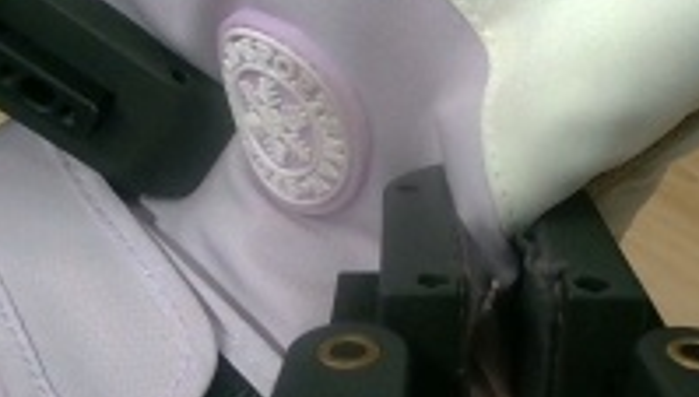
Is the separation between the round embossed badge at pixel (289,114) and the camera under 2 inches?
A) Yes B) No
B
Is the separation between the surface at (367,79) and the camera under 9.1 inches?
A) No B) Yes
B
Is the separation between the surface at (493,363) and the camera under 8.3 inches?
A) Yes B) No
A
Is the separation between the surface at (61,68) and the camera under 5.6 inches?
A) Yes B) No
A
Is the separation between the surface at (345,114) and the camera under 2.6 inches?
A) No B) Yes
A
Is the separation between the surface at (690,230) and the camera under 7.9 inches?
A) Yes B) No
B
